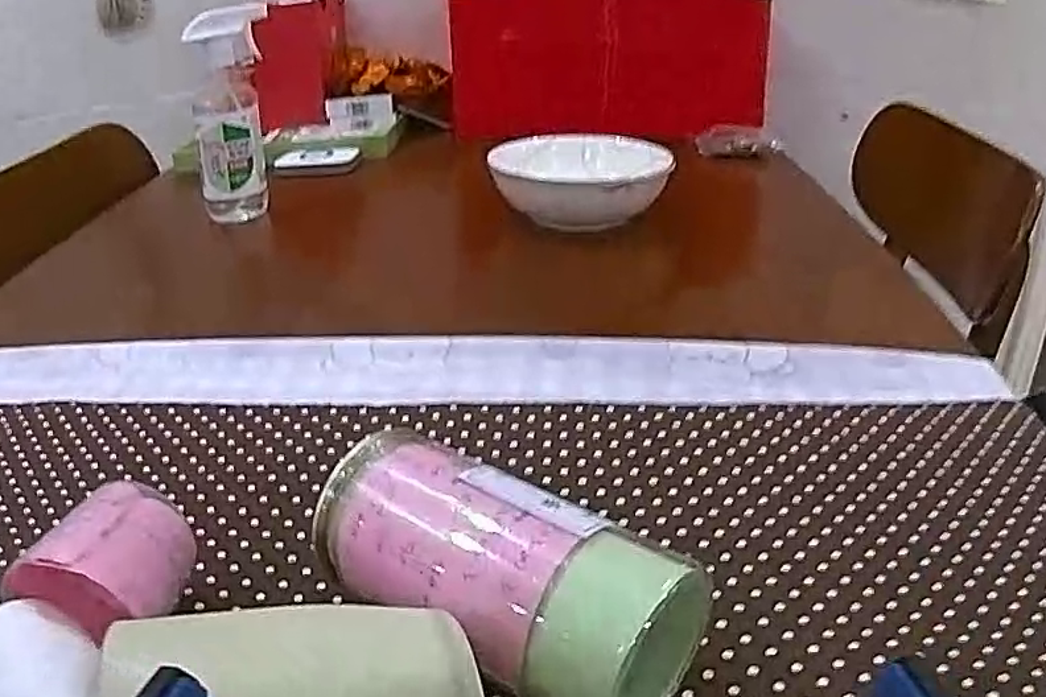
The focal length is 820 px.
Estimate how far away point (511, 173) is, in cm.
68.4
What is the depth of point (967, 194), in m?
0.817
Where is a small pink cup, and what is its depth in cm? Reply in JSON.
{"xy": [120, 557], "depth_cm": 26.8}
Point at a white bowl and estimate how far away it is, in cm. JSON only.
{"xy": [583, 182], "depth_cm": 66.2}
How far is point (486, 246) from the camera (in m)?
0.679
